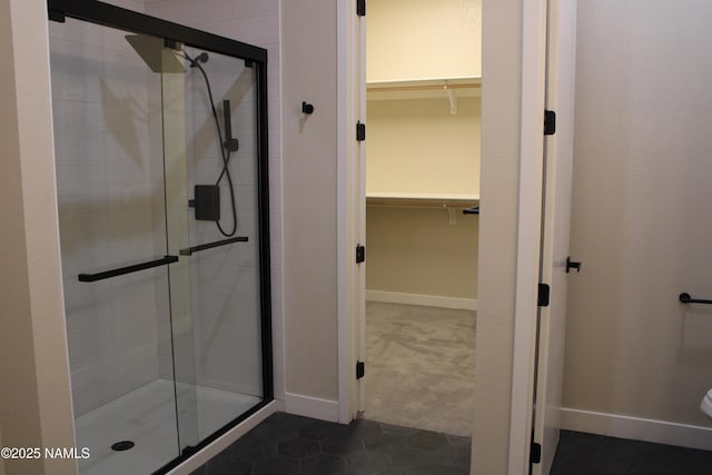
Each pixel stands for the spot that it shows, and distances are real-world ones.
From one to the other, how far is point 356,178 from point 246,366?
1.11 meters

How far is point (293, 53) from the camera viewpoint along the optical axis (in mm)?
2746

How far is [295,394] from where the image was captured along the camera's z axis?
2953 mm

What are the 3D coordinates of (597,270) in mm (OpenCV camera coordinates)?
(1130, 156, 2654)

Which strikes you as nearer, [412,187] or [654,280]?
[654,280]

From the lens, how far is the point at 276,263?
289 centimetres

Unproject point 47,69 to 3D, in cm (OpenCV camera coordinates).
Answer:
(-72, -39, 133)

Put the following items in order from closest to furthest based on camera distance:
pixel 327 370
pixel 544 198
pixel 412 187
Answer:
pixel 544 198, pixel 327 370, pixel 412 187

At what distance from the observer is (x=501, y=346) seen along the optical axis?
1904mm

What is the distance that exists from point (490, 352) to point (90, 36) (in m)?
2.06

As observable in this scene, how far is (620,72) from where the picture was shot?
8.29ft

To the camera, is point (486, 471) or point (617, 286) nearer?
point (486, 471)

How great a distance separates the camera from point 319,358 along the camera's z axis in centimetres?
288

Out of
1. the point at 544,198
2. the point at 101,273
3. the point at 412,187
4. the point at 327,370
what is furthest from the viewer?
the point at 412,187

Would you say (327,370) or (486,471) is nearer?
(486,471)

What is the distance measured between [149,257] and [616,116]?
7.13ft

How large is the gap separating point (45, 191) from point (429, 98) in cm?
383

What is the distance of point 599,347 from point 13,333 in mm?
2397

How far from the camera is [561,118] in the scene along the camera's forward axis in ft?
6.66

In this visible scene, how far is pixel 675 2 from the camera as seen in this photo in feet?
7.95

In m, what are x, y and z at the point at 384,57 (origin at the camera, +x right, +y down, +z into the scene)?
(0.24, -1.52, 4.79)

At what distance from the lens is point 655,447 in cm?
260

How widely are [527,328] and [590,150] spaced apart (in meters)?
1.15
